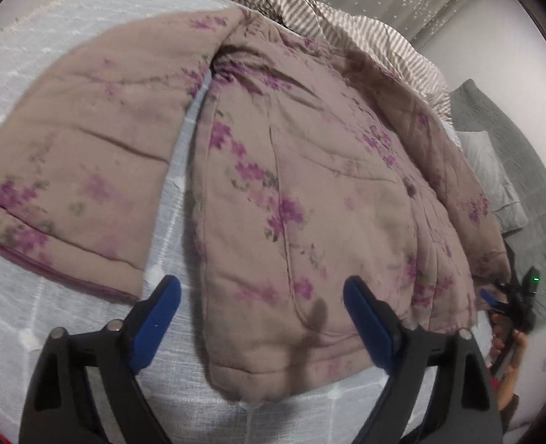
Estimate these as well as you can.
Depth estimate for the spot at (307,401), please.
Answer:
0.128 m
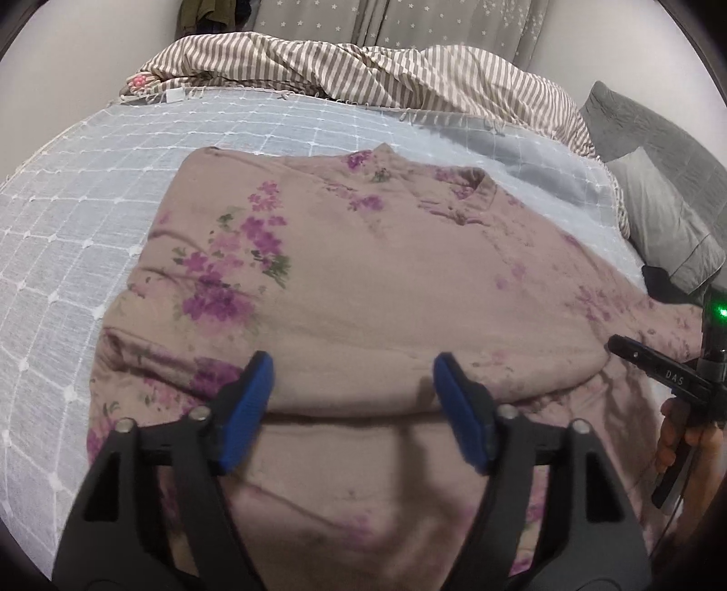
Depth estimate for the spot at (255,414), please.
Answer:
0.087 m
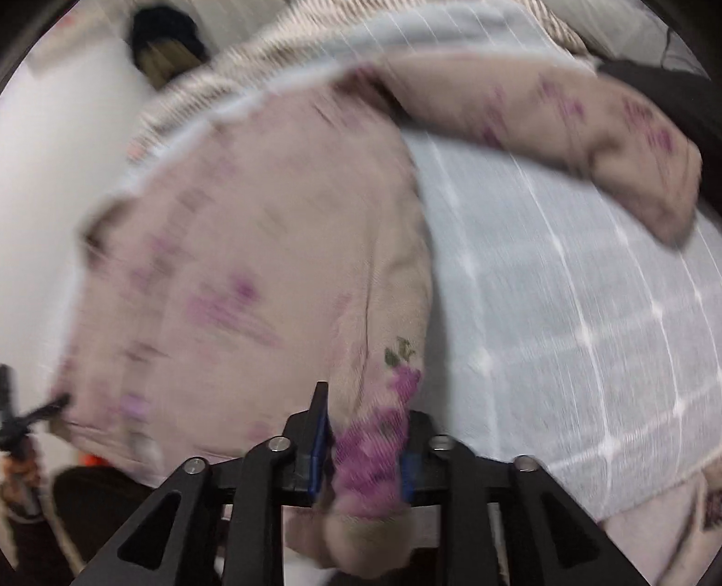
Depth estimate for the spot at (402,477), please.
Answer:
0.066 m
